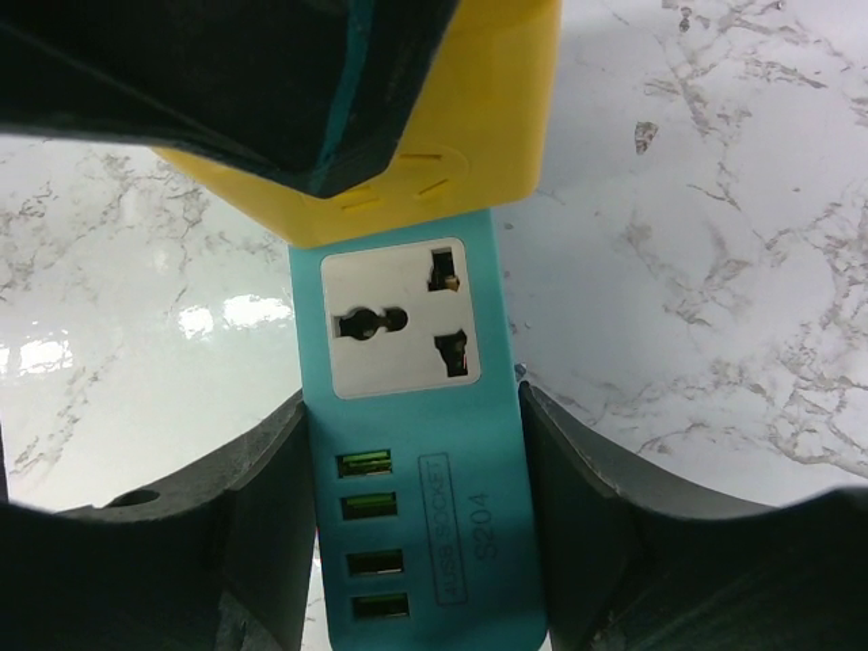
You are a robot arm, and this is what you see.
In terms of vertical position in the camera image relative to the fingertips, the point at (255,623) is further down.
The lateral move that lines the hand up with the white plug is 0.5 centimetres to the left.
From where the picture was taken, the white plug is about 12.0 centimetres away.
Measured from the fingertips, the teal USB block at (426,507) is 3.8 centimetres away.
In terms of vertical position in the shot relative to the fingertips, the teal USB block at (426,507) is further down.
